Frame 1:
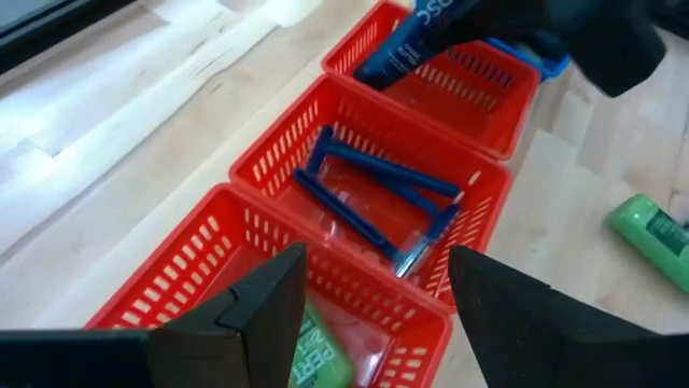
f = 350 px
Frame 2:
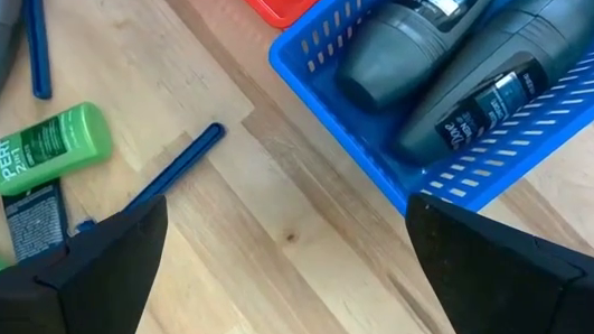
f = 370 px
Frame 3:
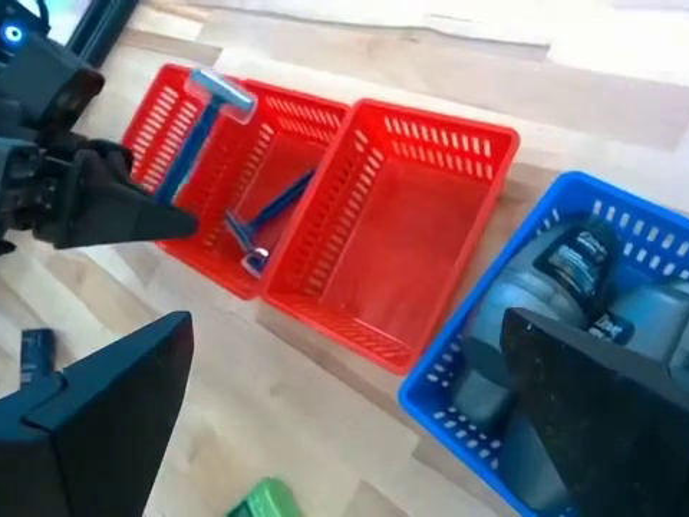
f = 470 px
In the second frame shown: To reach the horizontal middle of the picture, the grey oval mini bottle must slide left.
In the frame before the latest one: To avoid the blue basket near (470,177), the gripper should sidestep left.
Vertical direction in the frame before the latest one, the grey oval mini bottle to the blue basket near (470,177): down.
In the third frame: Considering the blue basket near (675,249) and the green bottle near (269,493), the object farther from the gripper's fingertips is the green bottle.
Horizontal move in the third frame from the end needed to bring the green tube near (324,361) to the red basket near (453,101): right.
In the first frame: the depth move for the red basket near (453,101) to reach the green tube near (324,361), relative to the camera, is closer
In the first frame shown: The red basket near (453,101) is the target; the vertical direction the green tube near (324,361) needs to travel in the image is up.
